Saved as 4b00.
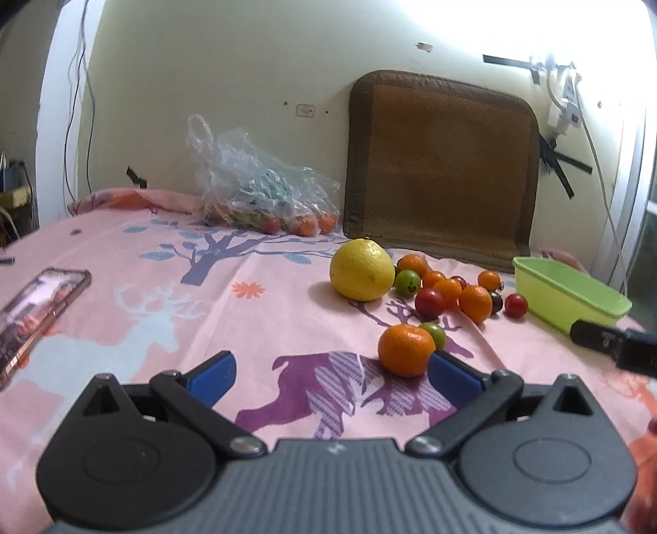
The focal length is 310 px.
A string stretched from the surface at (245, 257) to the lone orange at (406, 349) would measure 22.7 centimeters.
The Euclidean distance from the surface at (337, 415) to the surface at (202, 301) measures 15.4 centimeters.
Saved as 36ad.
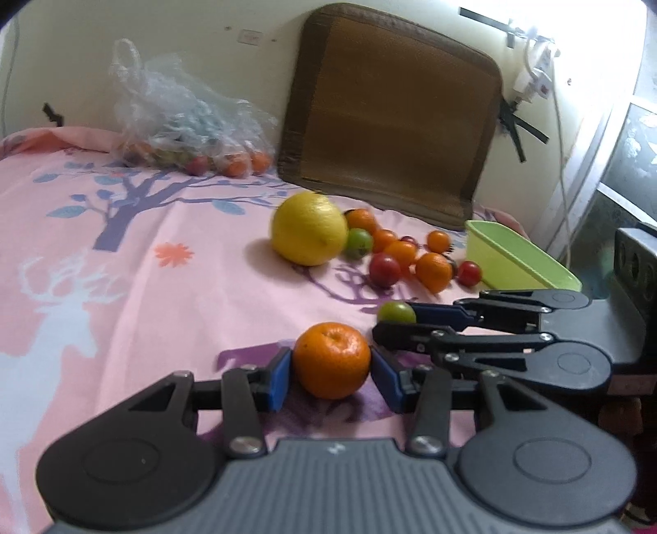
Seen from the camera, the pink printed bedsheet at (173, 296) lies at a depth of 17.4 centimeters.
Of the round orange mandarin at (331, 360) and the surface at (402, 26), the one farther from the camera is the surface at (402, 26).
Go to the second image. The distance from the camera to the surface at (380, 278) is 25.3 centimeters.
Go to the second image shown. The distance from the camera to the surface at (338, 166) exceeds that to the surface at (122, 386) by 36.4 centimeters.
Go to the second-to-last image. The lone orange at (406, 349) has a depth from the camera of 19.0 centimeters.
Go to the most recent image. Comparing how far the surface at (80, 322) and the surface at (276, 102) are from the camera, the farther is the surface at (276, 102).
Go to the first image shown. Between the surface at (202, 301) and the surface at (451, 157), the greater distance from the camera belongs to the surface at (451, 157).
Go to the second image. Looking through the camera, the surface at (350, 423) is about 14.7 centimeters away.
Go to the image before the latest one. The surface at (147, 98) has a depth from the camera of 45.6 centimeters.
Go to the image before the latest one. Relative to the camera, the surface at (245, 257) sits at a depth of 34.4 centimeters.
